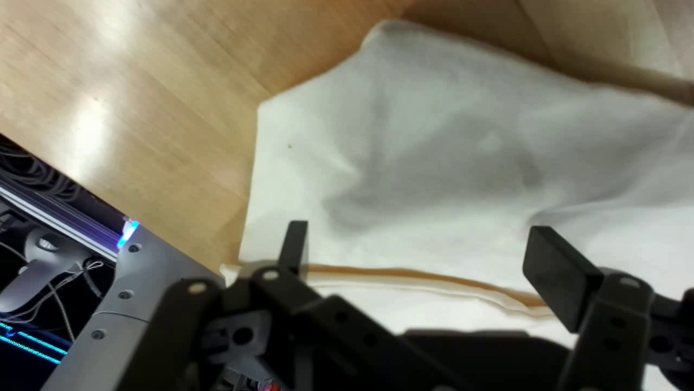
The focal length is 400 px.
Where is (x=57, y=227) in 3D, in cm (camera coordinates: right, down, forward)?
(-38.5, 4.2, 52.9)

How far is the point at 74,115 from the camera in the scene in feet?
0.692

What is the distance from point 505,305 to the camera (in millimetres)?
202

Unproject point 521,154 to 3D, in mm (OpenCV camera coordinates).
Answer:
(59, -14, 136)

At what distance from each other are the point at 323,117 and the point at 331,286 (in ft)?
0.319

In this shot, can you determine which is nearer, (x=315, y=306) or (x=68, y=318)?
(x=315, y=306)

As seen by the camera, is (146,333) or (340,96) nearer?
(146,333)

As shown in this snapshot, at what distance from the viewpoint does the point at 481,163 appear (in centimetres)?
14.1

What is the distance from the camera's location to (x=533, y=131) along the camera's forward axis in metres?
0.130

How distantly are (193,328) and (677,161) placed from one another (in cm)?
15.3

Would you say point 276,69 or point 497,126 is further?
point 276,69

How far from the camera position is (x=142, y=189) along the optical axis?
0.806 ft

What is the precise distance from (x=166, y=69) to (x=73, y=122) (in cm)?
8.4

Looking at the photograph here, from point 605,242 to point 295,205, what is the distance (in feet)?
0.432

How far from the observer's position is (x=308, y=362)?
9.5 cm

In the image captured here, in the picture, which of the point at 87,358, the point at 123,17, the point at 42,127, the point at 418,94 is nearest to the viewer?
the point at 418,94

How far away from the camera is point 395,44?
0.110m

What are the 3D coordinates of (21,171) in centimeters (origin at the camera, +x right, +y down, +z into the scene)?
(-32.2, -2.3, 39.3)

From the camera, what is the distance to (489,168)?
0.467 ft

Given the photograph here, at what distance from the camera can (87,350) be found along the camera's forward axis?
0.313 metres

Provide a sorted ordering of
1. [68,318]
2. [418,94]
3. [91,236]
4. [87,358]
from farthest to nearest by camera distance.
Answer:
[68,318], [91,236], [87,358], [418,94]

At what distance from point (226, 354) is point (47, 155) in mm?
214

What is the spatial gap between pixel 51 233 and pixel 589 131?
72.3 cm
